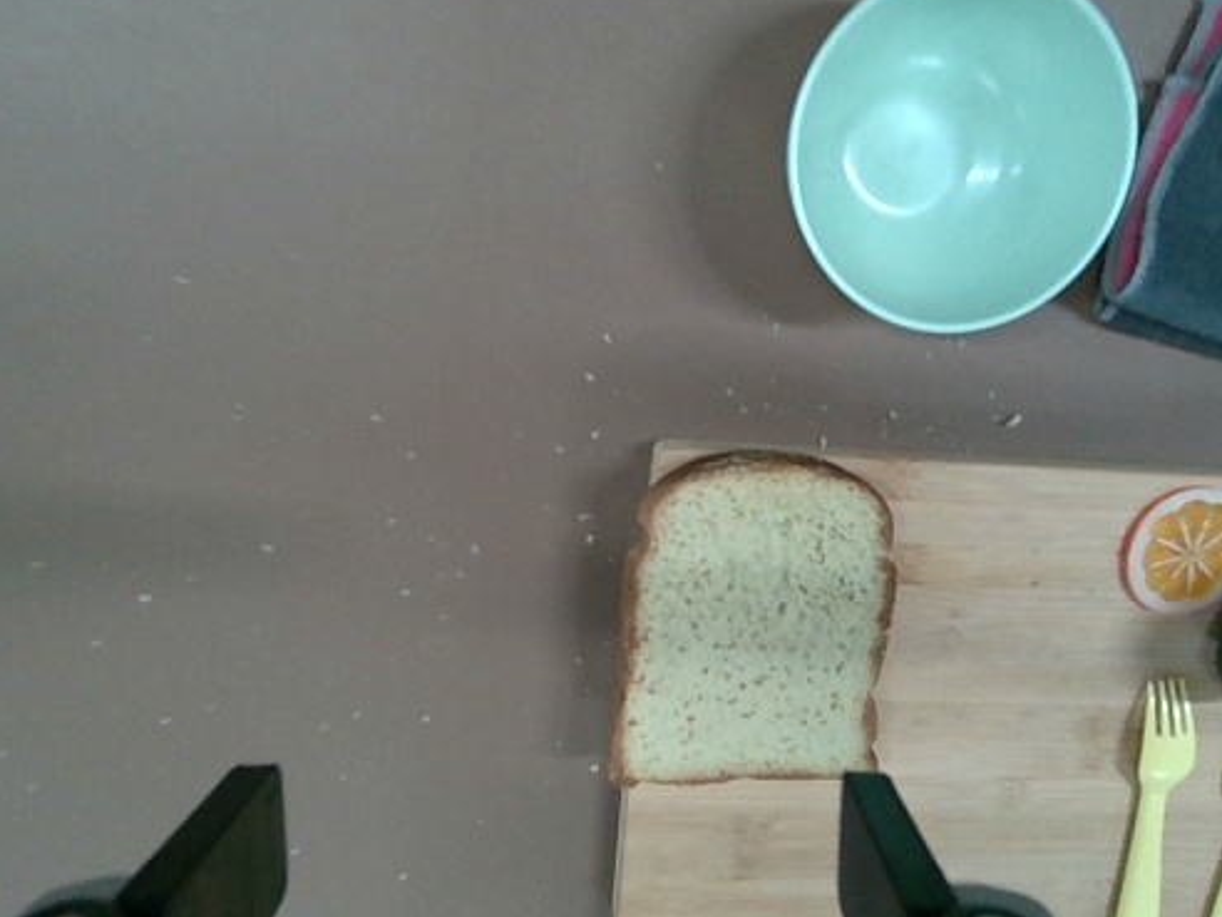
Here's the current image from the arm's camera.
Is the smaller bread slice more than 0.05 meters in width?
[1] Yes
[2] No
1
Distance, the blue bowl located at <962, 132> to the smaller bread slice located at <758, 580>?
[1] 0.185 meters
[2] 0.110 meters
1
